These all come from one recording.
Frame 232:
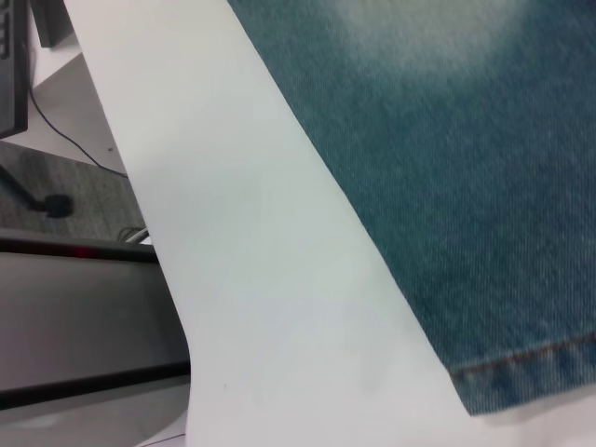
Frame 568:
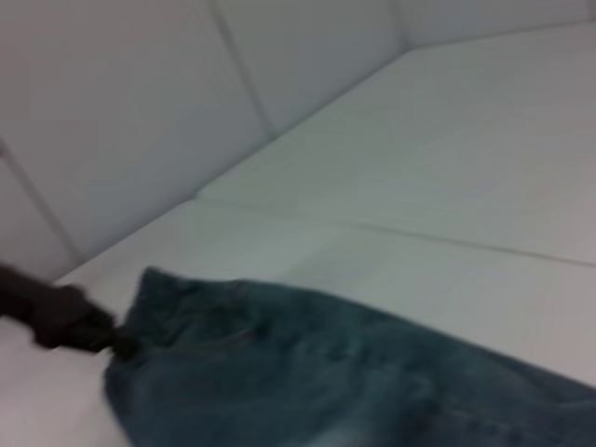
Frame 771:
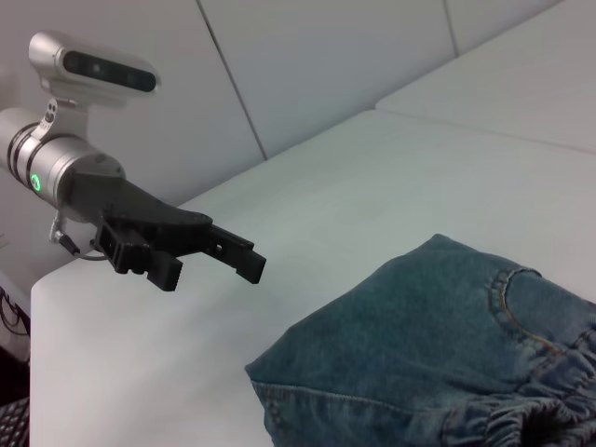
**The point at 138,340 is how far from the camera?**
22.8 in

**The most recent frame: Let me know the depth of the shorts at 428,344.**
16.0 in

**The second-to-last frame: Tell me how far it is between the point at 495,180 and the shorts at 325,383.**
11.6 in

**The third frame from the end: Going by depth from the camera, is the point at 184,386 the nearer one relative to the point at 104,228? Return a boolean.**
True

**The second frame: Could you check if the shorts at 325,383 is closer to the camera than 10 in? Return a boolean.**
False

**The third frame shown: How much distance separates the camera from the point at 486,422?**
12.2 in

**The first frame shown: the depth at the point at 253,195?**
10.4 in

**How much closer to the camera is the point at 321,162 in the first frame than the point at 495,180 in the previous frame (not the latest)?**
12.7 in

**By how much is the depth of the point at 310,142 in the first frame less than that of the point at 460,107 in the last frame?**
22.0 in

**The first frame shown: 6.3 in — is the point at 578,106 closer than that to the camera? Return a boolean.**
False

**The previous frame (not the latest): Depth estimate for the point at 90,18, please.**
30.9 in

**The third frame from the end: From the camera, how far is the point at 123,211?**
50.4 in

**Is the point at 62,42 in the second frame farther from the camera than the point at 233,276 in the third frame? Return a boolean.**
True

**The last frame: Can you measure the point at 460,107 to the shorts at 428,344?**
19.6 in

